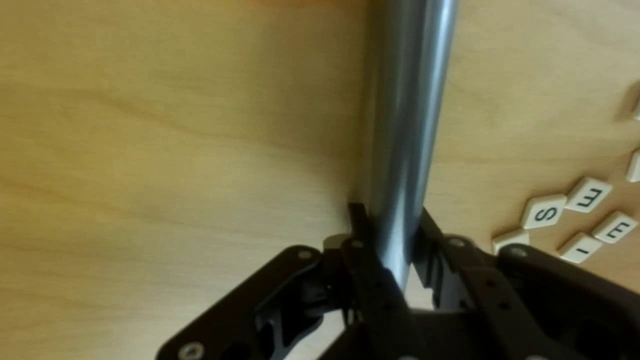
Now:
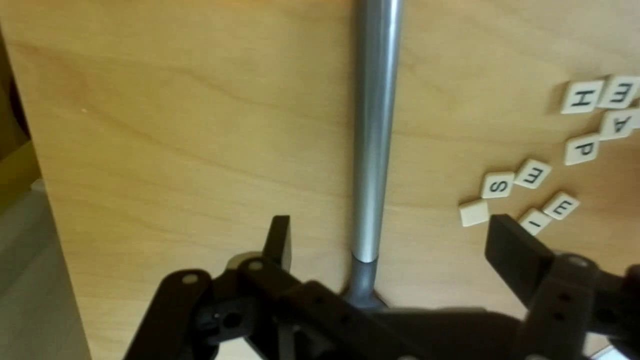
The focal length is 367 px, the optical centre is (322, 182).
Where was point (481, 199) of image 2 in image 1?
[521, 229]
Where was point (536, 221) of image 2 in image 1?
[585, 247]
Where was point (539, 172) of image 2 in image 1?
[597, 193]
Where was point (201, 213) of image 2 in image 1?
[150, 281]
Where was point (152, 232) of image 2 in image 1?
[84, 311]
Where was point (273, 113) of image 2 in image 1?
[240, 147]
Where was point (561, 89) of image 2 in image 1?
[637, 90]
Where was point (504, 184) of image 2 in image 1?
[553, 210]
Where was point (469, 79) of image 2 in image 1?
[521, 81]
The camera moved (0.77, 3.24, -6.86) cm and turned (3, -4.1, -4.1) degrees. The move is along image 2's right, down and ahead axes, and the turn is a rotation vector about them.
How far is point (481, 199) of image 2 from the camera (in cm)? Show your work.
In image 1: (521, 229)
Lens distortion: small
With the camera's turn undone = (521, 229) rotated by (-3, 4.1, 4.1) degrees = (554, 267)
Parallax in x = 554 - 481 = 73 px
Pixels from centre = 554 - 322 = 232 px
Depth = (focal length * move right - pixels from centre * move ahead) / parallax = (367 * 0.77 - 232 * (-6.86)) / 73 = (282.59 - (-1591.52)) / 73 = 1874.11 / 73 = 25.7 cm
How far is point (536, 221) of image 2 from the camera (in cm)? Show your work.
In image 1: (585, 247)
Lens distortion: small
With the camera's turn undone = (585, 247) rotated by (-3, 4.1, 4.1) degrees = (624, 292)
Parallax in x = 624 - 536 = 88 px
Pixels from centre = 624 - 322 = 302 px
Depth = (focal length * move right - pixels from centre * move ahead) / parallax = (367 * 0.77 - 302 * (-6.86)) / 88 = (282.59 - (-2071.72)) / 88 = 2354.31 / 88 = 26.8 cm
